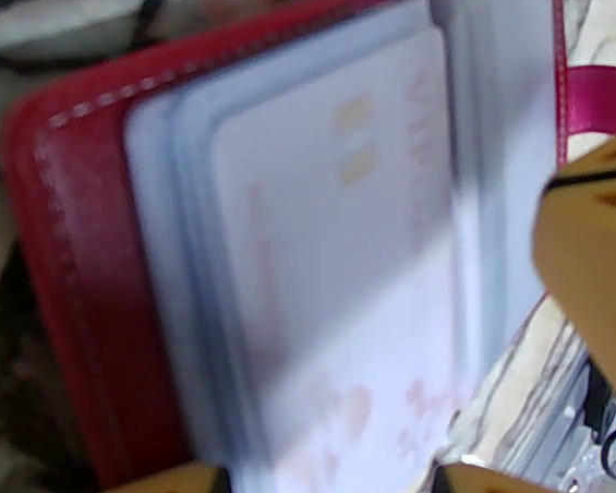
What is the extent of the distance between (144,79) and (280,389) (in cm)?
4.7

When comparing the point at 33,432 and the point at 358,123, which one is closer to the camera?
the point at 33,432

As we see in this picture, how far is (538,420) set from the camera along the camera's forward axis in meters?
0.26

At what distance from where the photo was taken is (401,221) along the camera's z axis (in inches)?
4.58

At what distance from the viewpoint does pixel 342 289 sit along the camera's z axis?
107 millimetres

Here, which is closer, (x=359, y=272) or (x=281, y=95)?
(x=281, y=95)

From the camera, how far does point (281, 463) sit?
0.339ft

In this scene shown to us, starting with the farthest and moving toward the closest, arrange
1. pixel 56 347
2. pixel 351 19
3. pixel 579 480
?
pixel 579 480, pixel 351 19, pixel 56 347

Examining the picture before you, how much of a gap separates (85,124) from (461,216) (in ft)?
0.28

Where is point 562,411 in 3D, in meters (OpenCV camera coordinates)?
(0.104, 0.072, 0.286)

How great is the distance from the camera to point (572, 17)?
20.2 centimetres

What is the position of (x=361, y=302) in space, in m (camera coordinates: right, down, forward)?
(0.008, 0.009, 0.112)

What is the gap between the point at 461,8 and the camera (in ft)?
0.40

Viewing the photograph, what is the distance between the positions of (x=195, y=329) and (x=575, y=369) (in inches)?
9.59

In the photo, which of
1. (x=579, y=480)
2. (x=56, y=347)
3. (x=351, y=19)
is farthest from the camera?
(x=579, y=480)

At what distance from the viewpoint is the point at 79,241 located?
0.236 feet

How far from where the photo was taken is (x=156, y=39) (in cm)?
8.3

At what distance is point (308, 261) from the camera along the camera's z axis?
0.323 ft

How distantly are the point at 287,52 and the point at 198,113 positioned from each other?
17 mm

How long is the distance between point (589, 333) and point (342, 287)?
40mm

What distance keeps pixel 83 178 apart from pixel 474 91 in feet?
0.28

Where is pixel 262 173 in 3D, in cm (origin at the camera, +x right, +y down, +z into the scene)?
(-0.6, -0.9, 8.7)
